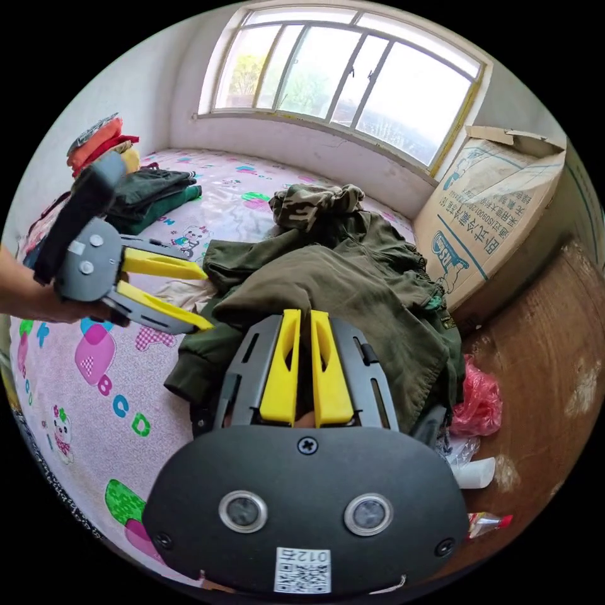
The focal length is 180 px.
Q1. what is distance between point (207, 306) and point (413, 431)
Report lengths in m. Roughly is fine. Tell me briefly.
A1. Just about 0.55 metres.

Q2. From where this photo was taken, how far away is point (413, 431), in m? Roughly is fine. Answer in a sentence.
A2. It's about 0.25 metres away.

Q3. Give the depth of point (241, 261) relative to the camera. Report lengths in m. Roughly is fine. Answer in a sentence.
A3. I'd estimate 0.49 metres.

